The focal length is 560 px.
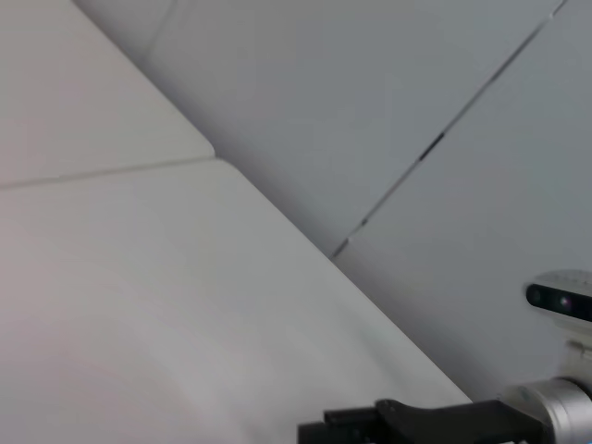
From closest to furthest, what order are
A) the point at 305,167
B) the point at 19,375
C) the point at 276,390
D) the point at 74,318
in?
the point at 19,375, the point at 74,318, the point at 276,390, the point at 305,167

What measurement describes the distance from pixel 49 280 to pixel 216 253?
19.2 cm

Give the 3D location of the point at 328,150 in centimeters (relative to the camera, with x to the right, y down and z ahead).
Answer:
(5.1, -10.1, 73.9)

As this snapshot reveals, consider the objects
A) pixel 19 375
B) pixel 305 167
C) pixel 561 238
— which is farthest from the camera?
pixel 305 167

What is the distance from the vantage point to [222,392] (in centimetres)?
43.8

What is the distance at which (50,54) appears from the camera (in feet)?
2.22

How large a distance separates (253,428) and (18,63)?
46.3 centimetres

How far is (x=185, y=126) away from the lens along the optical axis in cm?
76.5

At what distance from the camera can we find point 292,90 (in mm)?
741

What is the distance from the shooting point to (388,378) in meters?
0.60

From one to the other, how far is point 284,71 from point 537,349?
467 mm

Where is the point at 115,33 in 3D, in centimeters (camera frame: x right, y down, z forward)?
(-25.5, -28.2, 82.8)

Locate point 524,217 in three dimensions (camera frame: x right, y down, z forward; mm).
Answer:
(272, -10, 661)

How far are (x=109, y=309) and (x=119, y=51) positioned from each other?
511 millimetres

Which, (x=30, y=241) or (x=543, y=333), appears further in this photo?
(x=543, y=333)

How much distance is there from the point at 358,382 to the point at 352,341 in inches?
2.30

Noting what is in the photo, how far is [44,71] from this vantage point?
639mm

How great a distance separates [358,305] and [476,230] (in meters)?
0.17

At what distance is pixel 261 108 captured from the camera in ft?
2.51

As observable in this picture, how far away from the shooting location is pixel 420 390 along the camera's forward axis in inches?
24.66

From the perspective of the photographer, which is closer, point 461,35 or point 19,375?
point 19,375

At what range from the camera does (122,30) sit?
822 millimetres

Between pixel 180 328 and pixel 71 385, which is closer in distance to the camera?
pixel 71 385
